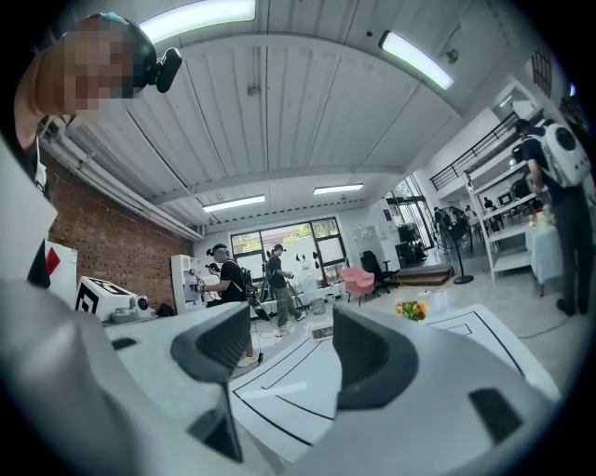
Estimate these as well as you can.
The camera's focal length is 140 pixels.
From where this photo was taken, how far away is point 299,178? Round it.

8ft or so.

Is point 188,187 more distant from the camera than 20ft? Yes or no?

no

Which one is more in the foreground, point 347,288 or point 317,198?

That would be point 347,288.

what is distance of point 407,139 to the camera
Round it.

The camera is 6ft from point 407,139.

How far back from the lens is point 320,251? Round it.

I'd say 13ft.

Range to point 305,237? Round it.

It's about 13ft away.

